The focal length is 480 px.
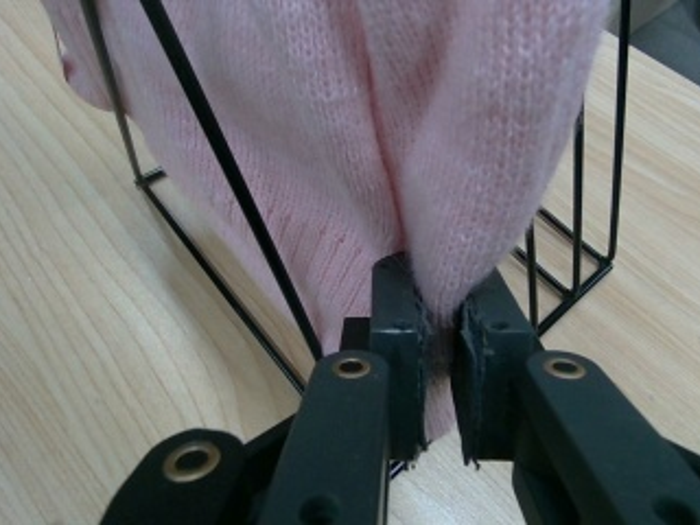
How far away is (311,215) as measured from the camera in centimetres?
12.8

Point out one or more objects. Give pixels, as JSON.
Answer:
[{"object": "hat", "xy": [410, 143]}]

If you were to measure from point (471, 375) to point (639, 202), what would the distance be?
24.0 cm

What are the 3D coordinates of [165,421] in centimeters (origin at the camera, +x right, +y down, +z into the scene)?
(-7.2, 6.3, 19.4)

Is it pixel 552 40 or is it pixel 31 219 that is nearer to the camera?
pixel 552 40

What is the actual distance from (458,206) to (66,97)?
11.57 inches

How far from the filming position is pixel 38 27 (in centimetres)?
32.5

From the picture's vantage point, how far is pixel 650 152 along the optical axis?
28.1 cm

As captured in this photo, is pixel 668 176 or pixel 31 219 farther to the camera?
pixel 668 176

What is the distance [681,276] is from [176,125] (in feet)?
0.81

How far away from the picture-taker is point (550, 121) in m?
0.07

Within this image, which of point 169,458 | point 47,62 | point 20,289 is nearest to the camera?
point 169,458

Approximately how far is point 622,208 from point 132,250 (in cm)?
26.0

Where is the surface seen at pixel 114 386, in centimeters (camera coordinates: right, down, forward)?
(-9.5, 5.0, 20.1)

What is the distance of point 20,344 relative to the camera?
21.1 centimetres

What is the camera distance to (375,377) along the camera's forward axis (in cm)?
6.7

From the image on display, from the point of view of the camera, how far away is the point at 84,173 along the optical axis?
0.854 feet

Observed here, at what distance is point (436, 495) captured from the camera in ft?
0.59
